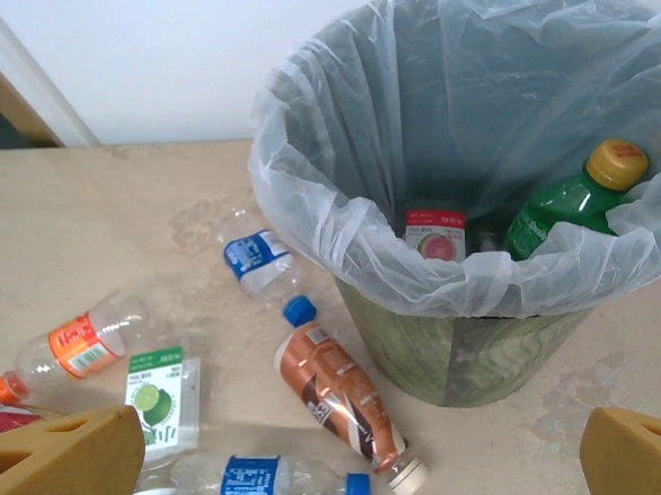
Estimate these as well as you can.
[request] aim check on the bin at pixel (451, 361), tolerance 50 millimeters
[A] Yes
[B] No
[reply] [B] No
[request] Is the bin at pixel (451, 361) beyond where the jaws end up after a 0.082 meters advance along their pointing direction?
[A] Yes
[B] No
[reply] [A] Yes
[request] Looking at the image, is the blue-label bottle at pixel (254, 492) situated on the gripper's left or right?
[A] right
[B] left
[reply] [B] left
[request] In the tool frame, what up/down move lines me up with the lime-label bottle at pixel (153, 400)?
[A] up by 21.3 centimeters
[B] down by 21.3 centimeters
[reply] [B] down by 21.3 centimeters
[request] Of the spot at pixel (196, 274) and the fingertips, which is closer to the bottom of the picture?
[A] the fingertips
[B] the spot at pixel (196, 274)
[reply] [A] the fingertips
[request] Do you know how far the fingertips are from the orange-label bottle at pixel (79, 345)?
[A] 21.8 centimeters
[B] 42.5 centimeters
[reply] [B] 42.5 centimeters
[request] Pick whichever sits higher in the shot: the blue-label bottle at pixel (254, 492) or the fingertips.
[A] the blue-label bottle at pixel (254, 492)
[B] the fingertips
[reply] [B] the fingertips
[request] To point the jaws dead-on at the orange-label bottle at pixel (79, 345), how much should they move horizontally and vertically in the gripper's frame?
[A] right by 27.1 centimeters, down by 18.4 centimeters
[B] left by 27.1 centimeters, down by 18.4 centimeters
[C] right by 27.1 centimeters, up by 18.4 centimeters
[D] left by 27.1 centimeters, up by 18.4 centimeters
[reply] [B] left by 27.1 centimeters, down by 18.4 centimeters
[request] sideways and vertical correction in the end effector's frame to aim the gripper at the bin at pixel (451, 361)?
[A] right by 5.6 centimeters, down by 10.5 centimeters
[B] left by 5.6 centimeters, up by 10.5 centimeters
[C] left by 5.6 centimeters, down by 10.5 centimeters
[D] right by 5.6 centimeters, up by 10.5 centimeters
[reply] [A] right by 5.6 centimeters, down by 10.5 centimeters
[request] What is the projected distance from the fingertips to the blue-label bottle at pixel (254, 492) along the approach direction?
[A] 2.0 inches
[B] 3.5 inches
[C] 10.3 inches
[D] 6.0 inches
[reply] [D] 6.0 inches
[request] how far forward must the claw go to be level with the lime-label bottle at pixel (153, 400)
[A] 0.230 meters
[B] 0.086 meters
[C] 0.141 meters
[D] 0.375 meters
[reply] [A] 0.230 meters
